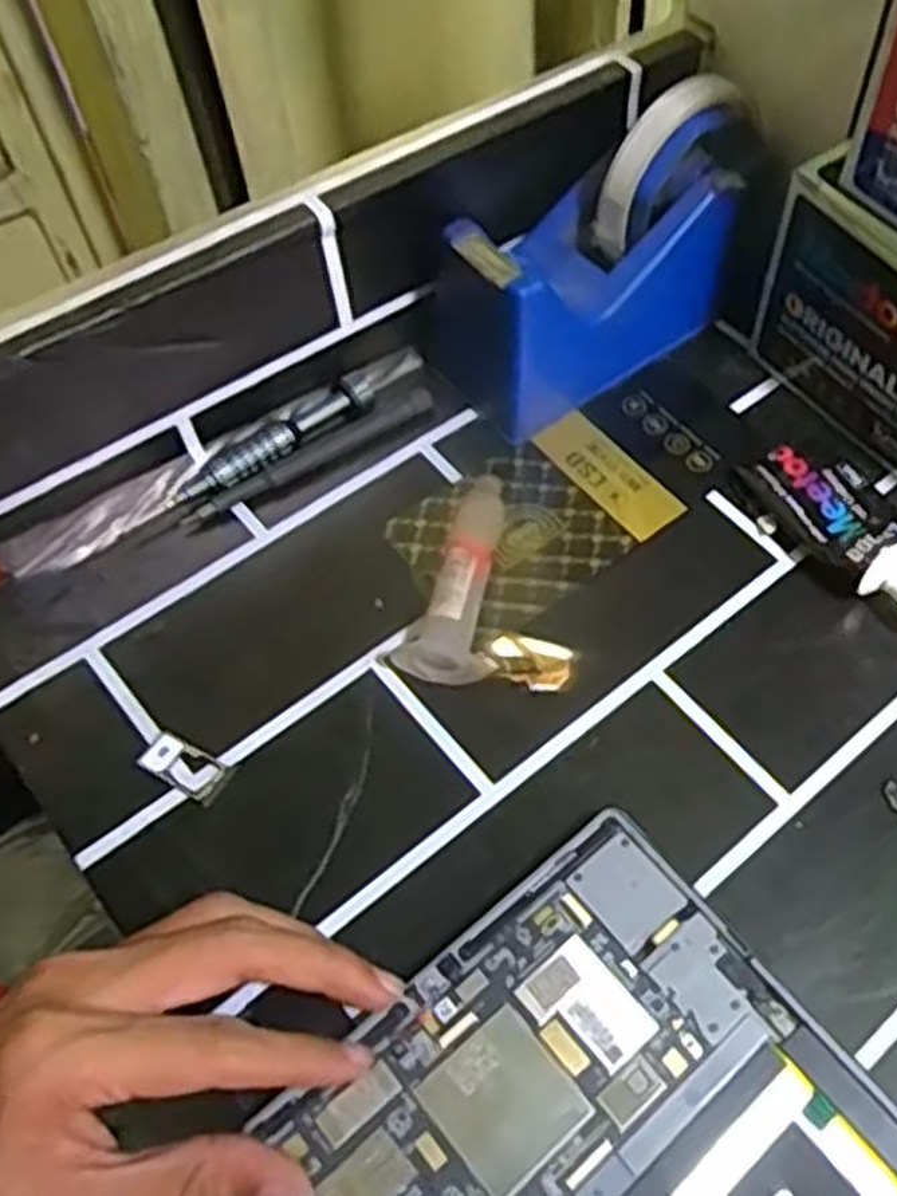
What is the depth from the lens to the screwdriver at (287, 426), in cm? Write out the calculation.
Edges: (172, 497), (420, 356)
Physical span parallel to the image plane ≈ 11.7 cm
Span in pixels = √((420 − 172)² + (497 − 356)²) = 285 px
Focal length ≈ 1050 px
Distance = focal length × physical span ÷ span in pixels = 1050 × 11.7 ÷ 285 = 43.1 cm
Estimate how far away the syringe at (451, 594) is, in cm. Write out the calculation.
Edges: (499, 479), (410, 677)
Physical span parallel to the image plane ≈ 8.2 cm
Span in pixels = √((499 − 410)² + (677 − 479)²) = 217 px
Distance = focal length × physical span ÷ span in pixels = 1050 × 8.2 ÷ 217 = 39.7 cm
